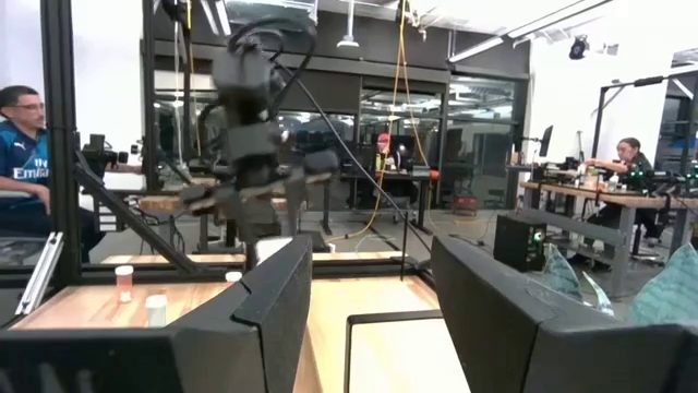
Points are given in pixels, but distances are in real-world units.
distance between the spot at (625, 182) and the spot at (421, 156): 2.22 meters
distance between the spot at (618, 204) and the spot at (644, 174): 0.39 meters
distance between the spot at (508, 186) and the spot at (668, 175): 2.22 meters
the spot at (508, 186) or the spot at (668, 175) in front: the spot at (668, 175)
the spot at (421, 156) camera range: 4.70 meters
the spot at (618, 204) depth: 2.79 meters
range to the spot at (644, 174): 2.89 meters
